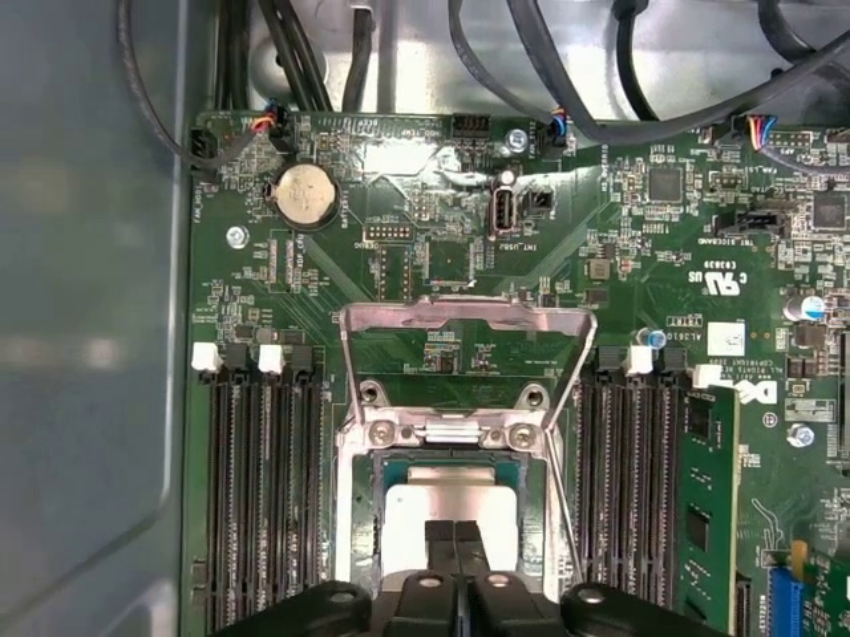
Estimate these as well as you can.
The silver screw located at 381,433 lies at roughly 17.4 cm from the camera.
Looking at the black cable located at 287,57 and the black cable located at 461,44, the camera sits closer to the black cable located at 461,44.
